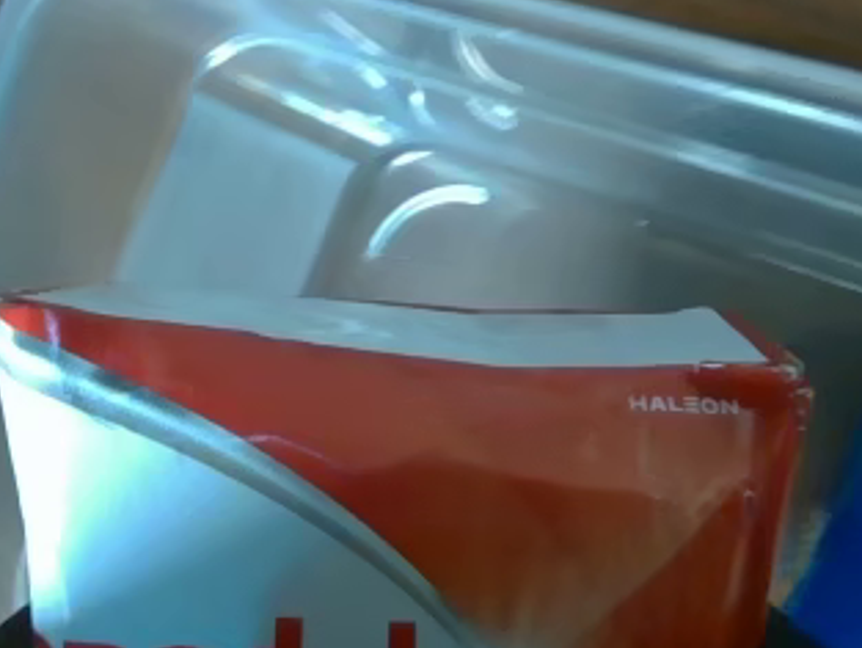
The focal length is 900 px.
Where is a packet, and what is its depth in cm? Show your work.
Pixel: (403, 519)
Edge pixels: (28, 547), (772, 547)
Apparent size = 772 - 28 = 744 px
Actual size ≈ 5.8 cm
Distance = focal length × actual size / apparent size = 900 × 5.8 / 744 = 7.0 cm
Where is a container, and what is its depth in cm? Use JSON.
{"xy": [276, 114], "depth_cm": 22.6}
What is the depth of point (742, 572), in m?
0.070
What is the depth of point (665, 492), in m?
0.068
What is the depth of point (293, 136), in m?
0.223
